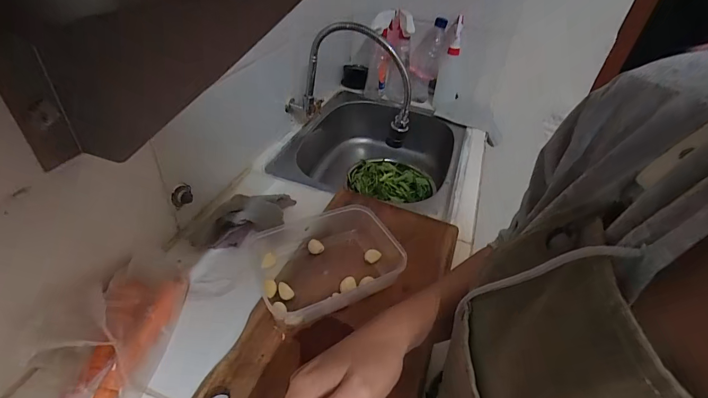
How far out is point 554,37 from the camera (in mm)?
1050

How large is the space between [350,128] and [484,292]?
872 mm

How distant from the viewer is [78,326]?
33.7cm

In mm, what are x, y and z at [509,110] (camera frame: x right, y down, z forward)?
(484, -274, 1100)

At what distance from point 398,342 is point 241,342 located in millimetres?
232

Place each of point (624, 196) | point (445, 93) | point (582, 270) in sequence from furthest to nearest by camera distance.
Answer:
point (445, 93), point (624, 196), point (582, 270)

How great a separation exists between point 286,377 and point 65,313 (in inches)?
8.90

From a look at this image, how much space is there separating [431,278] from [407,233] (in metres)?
0.089

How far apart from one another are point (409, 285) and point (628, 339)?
0.371 metres

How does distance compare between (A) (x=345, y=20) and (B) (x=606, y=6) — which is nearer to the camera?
(A) (x=345, y=20)

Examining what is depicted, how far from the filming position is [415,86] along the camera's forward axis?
1.046m

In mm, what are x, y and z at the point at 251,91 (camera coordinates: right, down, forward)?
(-281, -297, 973)

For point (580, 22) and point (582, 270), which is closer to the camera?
point (582, 270)

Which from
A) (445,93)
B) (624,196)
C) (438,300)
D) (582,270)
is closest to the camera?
(582,270)

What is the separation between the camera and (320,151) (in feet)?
3.336

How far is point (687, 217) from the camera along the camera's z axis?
0.166 m

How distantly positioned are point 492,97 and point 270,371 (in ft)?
3.243

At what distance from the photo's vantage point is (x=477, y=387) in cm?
22.3

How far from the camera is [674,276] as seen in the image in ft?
0.558

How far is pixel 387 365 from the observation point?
25.8 centimetres

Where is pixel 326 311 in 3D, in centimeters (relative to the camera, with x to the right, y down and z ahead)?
(-3.6, 14.5, 45.4)

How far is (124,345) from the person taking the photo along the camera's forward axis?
387 millimetres

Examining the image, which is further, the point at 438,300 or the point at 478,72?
the point at 478,72
